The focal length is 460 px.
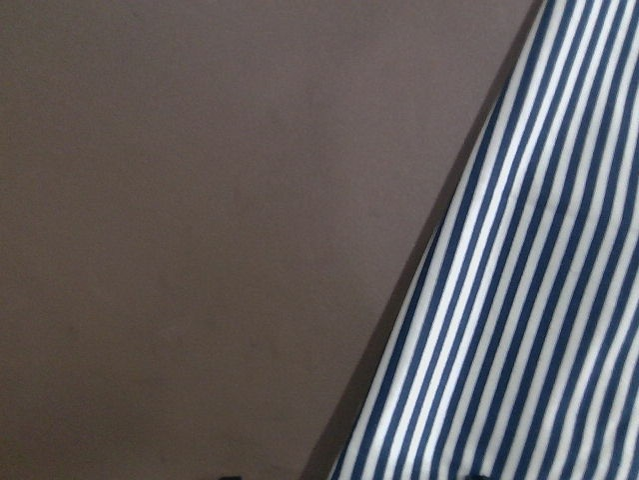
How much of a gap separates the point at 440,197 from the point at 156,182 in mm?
97

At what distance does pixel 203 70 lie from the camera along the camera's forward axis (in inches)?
6.38

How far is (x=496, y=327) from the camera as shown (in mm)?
152

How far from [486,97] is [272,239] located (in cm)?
8.8

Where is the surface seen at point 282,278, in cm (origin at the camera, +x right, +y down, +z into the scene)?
(-1.3, 1.2, 15.6)

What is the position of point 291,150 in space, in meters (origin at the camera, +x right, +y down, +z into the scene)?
(-0.010, -0.032, 0.159)

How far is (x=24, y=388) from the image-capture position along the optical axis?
6.12 inches

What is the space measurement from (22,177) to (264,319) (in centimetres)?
9.7

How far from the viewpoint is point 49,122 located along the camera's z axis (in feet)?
0.531

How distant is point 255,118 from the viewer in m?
0.160

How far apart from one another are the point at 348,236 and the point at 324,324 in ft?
0.100

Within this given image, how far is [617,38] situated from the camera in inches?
6.25

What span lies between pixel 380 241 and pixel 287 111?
5.5cm

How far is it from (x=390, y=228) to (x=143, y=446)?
109 millimetres

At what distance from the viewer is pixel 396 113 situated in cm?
15.9

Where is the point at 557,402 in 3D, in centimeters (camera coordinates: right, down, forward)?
(7.7, 5.1, 14.9)

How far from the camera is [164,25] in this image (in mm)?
164

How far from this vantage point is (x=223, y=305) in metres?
0.156
